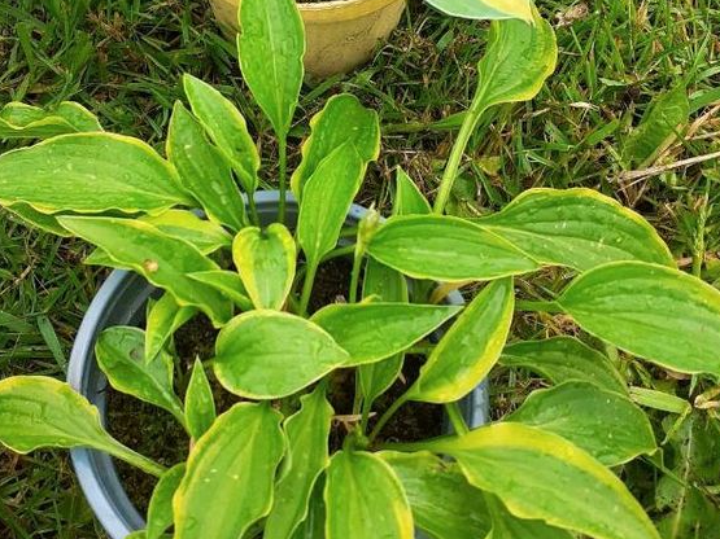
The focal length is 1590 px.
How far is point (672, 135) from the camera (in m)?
0.94
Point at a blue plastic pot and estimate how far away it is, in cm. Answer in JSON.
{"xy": [95, 385], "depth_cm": 79.3}
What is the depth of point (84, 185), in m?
0.73
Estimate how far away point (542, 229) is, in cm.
76.1
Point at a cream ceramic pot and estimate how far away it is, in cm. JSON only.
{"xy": [323, 22], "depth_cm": 87.0}
